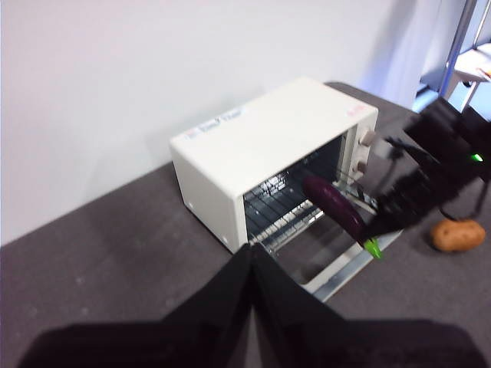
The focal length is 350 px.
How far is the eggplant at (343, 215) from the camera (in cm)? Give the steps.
Actual span ≈ 3.6 cm
Edges: (337, 223), (352, 206)
Apparent span = √((352 - 337)² + (223 - 206)²) = 23 px
Distance = focal length × actual span / apparent span = 350 × 3.6 / 23 = 54.8 cm
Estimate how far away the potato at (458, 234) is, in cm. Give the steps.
Actual span ≈ 5.5 cm
Edges: (458, 221), (458, 251)
Apparent span = 251 - 221 = 30 px
Distance = focal length × actual span / apparent span = 350 × 5.5 / 30 = 64.2 cm
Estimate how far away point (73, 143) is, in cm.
73.8
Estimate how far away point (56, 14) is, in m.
0.596
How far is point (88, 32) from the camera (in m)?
0.643
